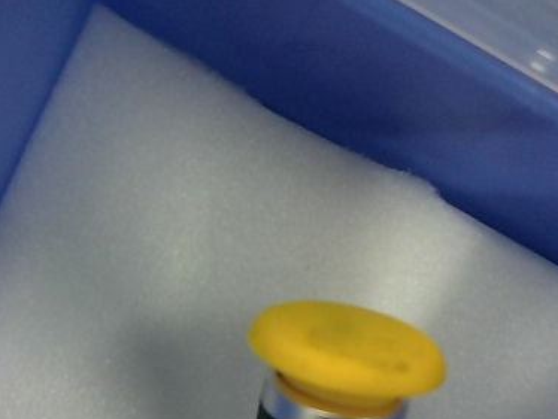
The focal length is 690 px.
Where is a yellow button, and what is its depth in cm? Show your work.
Pixel: (354, 357)
Opposite edges: (251, 332), (442, 382)
Size in the image = √((442 - 251)² + (382 - 332)²) = 197 px
Physical size ≈ 4.2 cm
Depth = focal length × physical size / size in the image = 690 × 4.2 / 197 = 14.7 cm
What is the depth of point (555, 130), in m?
0.13
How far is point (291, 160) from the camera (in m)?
0.17
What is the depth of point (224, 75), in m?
0.16
